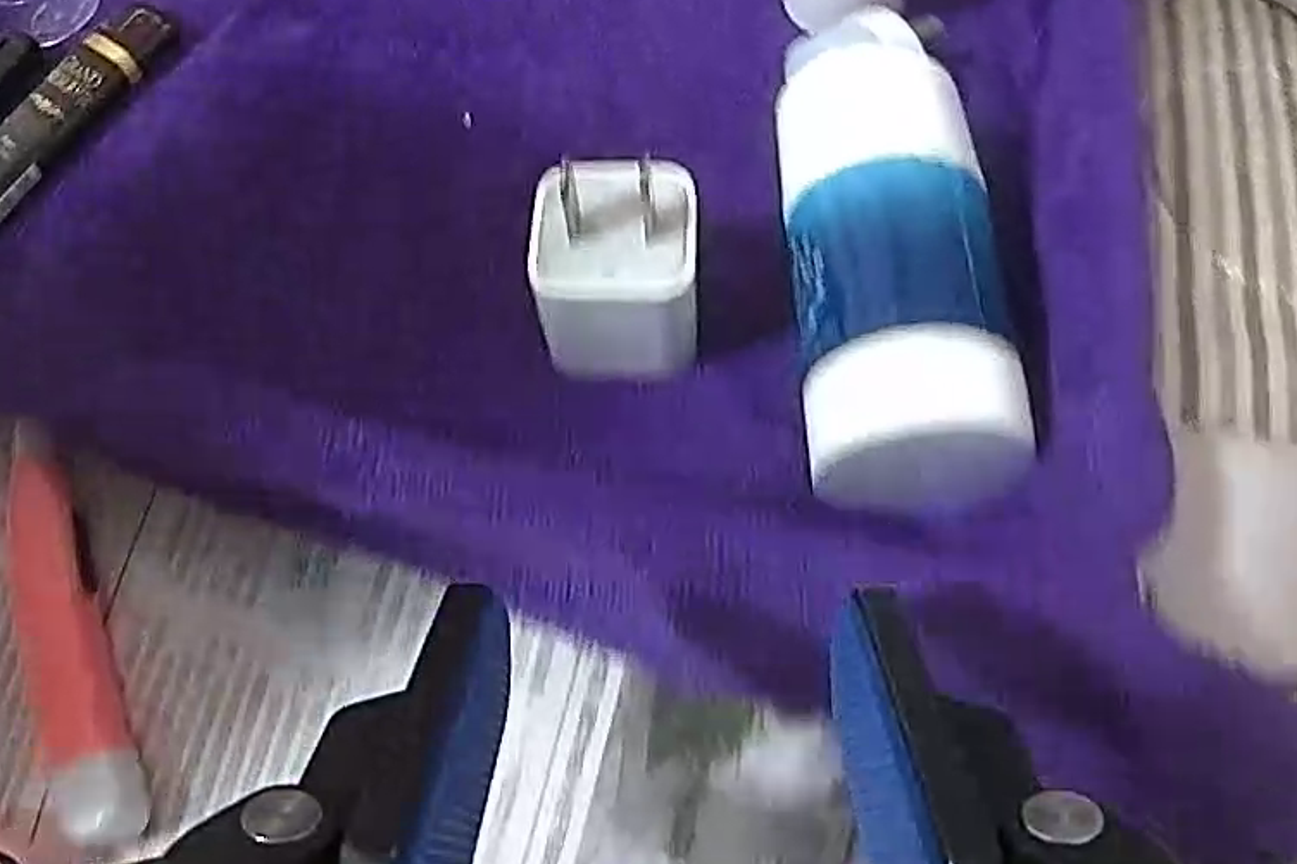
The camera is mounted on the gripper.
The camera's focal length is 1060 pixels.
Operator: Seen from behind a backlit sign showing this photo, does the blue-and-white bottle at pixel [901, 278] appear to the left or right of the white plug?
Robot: left
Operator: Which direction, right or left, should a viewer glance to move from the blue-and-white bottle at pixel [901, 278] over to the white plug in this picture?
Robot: left
